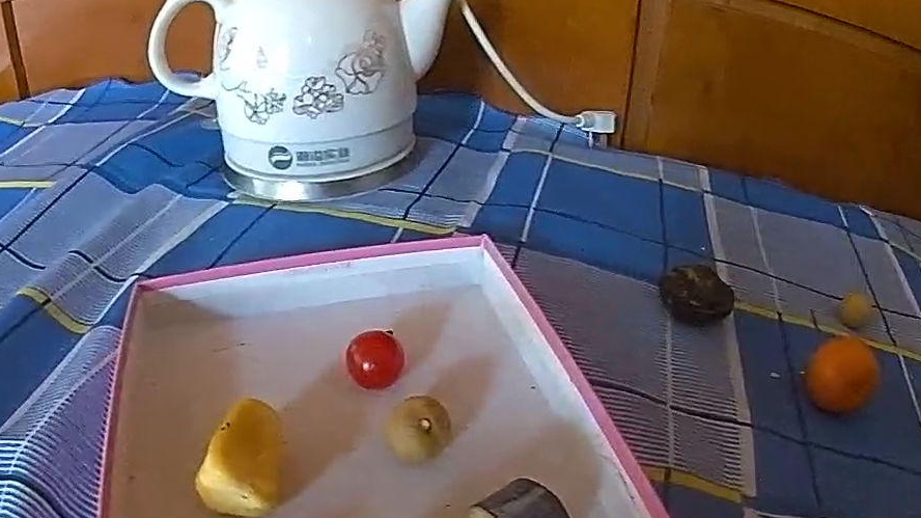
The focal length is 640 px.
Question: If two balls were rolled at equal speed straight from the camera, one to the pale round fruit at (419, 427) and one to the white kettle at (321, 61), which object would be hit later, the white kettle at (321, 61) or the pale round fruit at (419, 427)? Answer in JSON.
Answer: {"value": "the white kettle"}

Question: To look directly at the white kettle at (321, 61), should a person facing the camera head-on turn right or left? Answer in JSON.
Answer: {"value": "right"}

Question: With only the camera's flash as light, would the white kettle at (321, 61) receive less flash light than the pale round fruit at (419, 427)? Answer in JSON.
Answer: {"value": "yes"}

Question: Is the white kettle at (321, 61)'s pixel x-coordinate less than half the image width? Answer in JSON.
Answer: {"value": "yes"}

